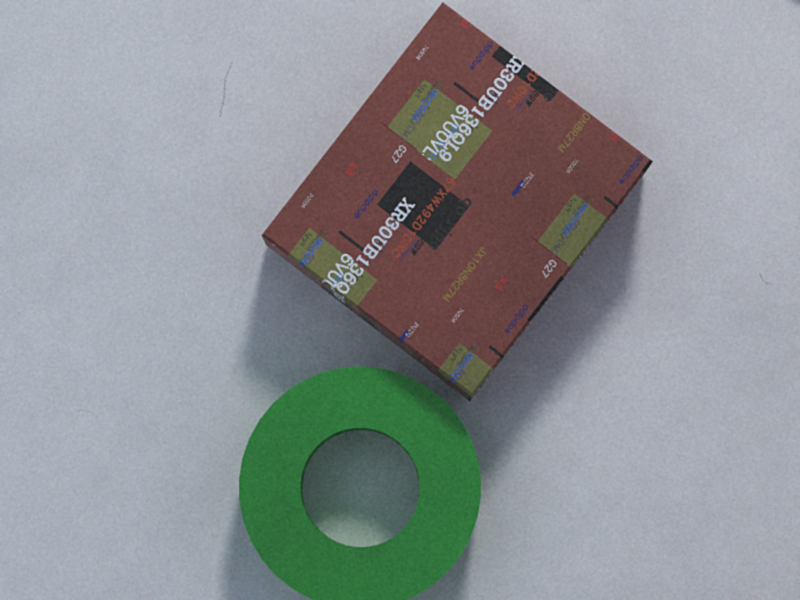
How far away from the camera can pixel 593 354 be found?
76.1 centimetres

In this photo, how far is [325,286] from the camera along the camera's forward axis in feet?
2.44

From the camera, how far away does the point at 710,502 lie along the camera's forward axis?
0.76 metres

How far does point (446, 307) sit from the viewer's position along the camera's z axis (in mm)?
734

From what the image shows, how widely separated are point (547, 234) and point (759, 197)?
6.8 cm

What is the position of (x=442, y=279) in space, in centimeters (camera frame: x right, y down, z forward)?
(1.1, -0.5, 73.5)

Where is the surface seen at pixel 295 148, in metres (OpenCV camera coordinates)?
(-0.029, -0.042, 0.766)

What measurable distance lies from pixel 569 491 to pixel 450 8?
13.6 cm

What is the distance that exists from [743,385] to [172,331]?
0.16m

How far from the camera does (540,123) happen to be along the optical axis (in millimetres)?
738

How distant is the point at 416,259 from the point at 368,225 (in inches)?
0.62

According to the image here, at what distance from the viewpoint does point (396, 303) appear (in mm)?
734

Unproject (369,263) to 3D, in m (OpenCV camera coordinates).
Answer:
(-0.008, -0.010, 0.735)

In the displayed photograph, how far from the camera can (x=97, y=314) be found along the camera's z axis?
0.76 metres

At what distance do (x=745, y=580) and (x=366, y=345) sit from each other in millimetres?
122

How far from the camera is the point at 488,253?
0.73 meters

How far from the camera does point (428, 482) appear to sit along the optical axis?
739 millimetres

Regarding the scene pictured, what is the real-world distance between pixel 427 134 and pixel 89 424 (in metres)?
0.12
